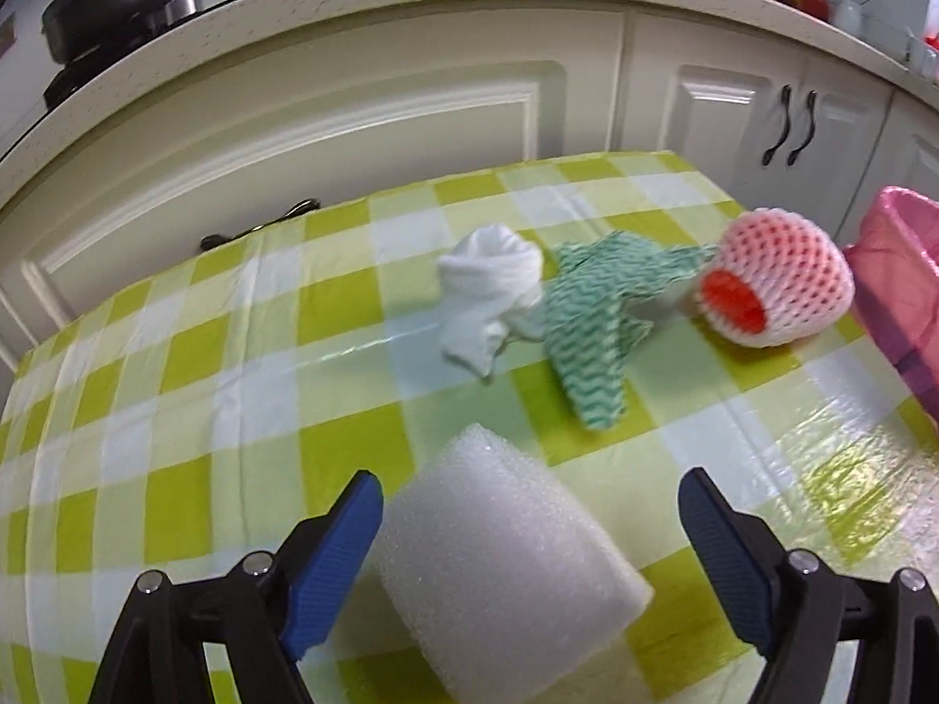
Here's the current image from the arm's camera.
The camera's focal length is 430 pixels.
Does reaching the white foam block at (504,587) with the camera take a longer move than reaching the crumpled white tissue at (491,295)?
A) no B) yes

A)

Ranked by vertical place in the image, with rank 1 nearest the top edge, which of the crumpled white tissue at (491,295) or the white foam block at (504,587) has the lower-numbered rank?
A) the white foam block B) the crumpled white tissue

B)

